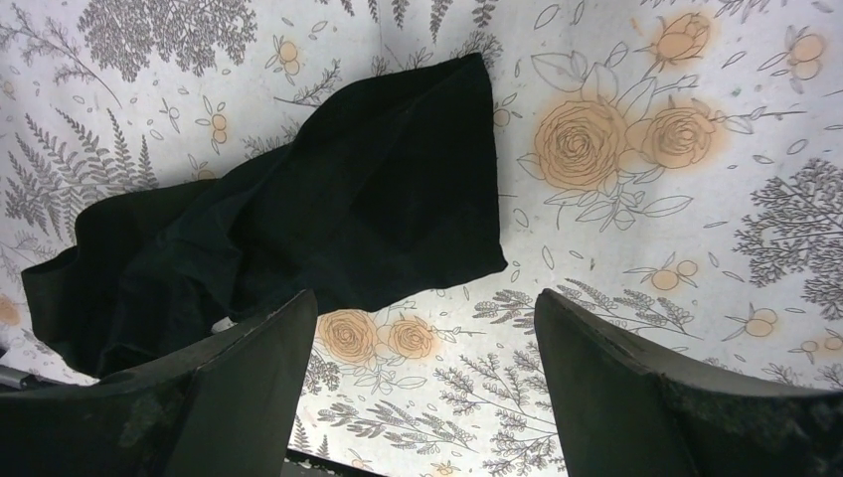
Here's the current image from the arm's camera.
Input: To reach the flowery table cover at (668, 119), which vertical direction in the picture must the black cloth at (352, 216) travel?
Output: up
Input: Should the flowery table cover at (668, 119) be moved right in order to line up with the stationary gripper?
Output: no
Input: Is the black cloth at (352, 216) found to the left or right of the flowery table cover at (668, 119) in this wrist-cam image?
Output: left
